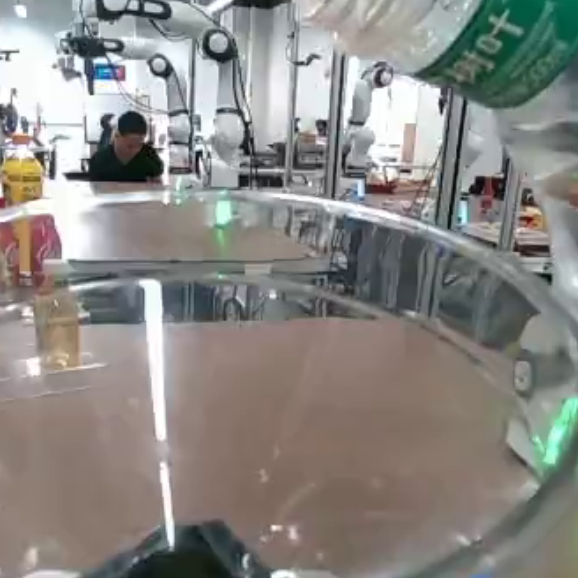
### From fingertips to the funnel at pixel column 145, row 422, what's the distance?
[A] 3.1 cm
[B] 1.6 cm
A

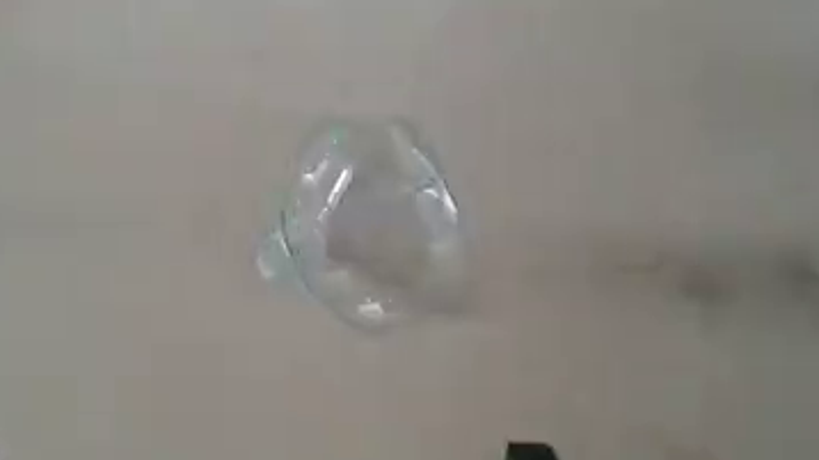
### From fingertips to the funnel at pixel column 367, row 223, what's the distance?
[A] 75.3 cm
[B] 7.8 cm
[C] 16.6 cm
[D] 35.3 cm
D

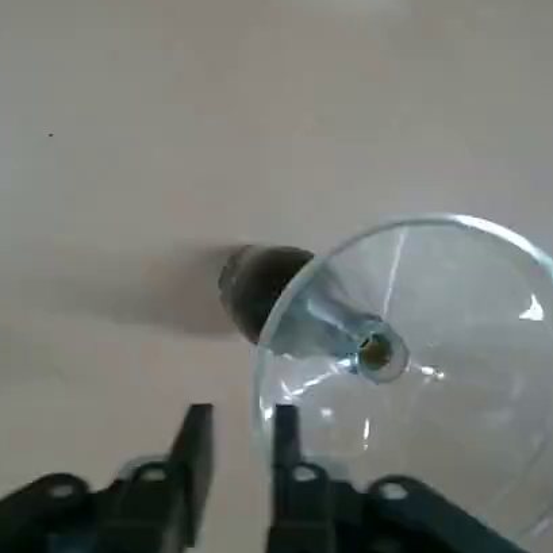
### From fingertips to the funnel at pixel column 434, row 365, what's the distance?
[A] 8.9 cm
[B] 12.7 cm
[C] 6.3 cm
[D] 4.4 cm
B

